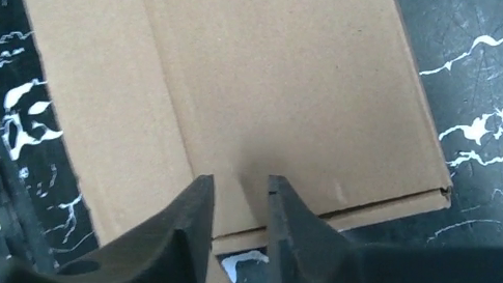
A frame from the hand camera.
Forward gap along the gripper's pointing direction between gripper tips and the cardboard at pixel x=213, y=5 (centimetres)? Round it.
6
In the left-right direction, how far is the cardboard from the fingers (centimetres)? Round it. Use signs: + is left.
1
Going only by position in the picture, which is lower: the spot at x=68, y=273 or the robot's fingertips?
the spot at x=68, y=273
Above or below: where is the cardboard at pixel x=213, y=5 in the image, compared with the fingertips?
above
